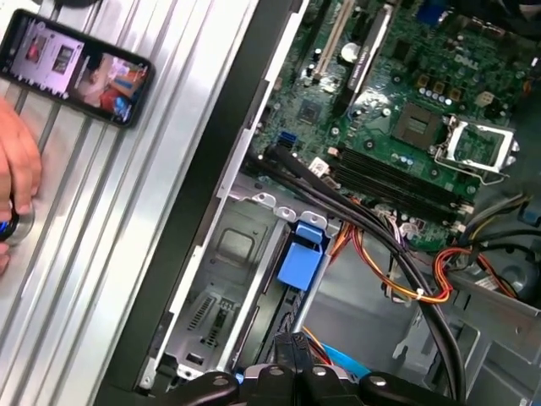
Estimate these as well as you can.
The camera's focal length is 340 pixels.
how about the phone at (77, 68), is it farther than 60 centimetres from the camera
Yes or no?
no

